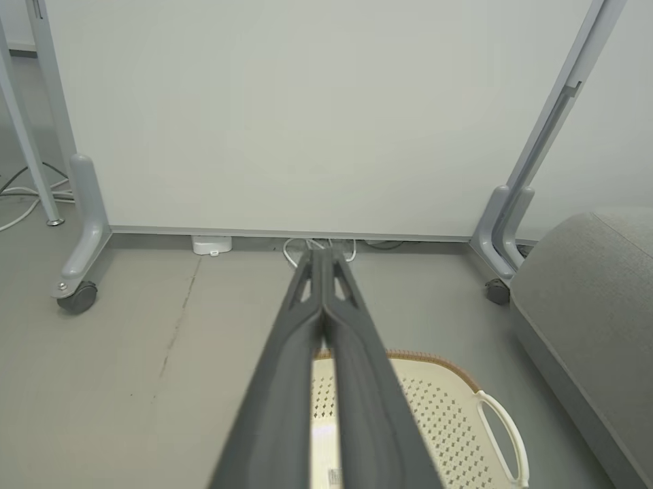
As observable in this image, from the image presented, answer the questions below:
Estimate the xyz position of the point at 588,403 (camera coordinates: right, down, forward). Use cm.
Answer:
(39.4, 24.1, 48.4)

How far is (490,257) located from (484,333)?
220 millimetres

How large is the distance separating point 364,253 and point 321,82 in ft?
1.51

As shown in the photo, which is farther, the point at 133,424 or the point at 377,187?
the point at 377,187

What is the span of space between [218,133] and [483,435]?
0.66 meters

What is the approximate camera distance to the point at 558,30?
2.011ft

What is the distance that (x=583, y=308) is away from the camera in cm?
50.9

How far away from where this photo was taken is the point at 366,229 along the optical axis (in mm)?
846

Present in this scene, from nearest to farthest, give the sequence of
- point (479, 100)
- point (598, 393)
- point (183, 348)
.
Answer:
point (598, 393)
point (183, 348)
point (479, 100)

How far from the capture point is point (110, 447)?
18.36 inches

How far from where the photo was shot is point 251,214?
0.77 m

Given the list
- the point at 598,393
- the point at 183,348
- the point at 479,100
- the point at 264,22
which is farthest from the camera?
the point at 479,100

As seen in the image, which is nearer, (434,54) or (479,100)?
(434,54)

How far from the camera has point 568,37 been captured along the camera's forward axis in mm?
622

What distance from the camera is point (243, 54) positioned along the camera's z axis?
57.0 centimetres

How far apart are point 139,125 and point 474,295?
33.15 inches

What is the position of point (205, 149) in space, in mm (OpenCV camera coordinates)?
(-243, -193, 663)

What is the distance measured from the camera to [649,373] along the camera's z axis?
406mm

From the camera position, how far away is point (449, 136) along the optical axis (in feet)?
2.37

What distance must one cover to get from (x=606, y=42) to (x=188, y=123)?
2.831ft

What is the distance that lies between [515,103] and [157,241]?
0.90 m

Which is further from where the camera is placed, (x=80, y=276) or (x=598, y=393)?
(x=80, y=276)

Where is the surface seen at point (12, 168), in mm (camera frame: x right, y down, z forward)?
(-957, -233, 975)
